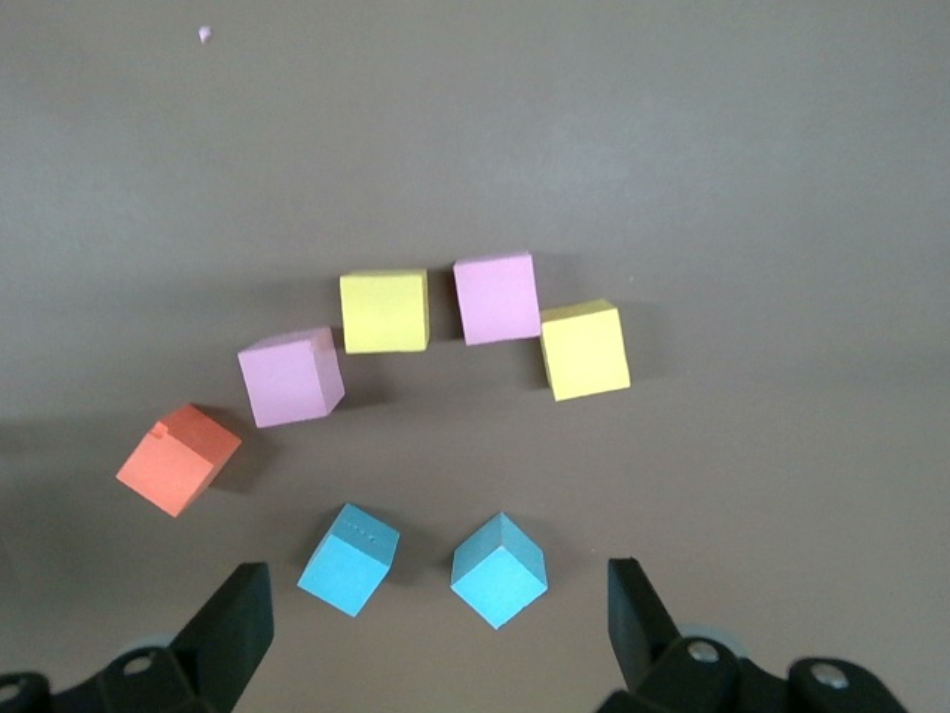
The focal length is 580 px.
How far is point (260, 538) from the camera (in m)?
0.549
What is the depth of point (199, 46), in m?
0.451
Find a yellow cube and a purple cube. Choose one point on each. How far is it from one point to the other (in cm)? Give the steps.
Yellow cube: at (582, 334), depth ≈ 44.0 cm
Purple cube: at (291, 370), depth ≈ 45.2 cm
Gap in the image plane ≈ 22.8 cm
Depth gap = 45.2 - 44.0 = 1.2 cm
Straight-line distance = sqrt(gap in the image plane^2 + depth gap^2) = sqrt(22.8^2 + 1.2^2) = 22.8 cm
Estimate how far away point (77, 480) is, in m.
0.535
